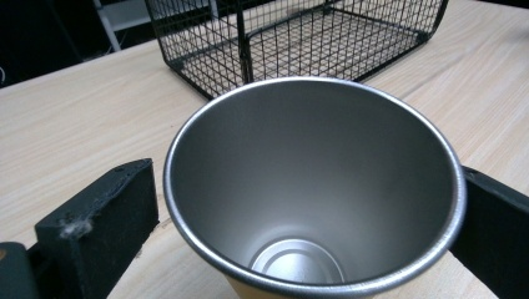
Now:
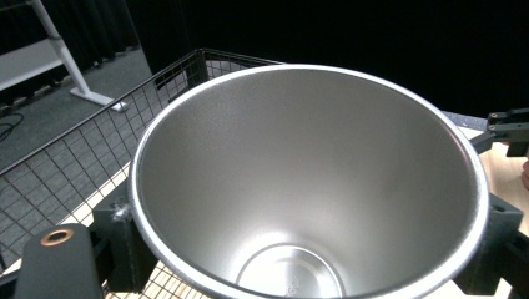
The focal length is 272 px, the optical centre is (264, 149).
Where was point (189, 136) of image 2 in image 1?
moved
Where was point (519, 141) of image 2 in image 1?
out of view
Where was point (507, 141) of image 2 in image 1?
out of view
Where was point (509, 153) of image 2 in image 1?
out of view
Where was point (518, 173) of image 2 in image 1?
out of view
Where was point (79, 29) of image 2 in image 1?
out of view
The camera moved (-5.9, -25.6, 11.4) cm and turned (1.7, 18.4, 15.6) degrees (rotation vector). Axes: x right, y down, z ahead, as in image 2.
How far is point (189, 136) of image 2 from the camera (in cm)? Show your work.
In image 1: it moved, so can't triangulate
Depth: about 8.1 cm
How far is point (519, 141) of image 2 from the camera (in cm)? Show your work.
In image 1: out of view, so can't triangulate
Depth: about 29.8 cm
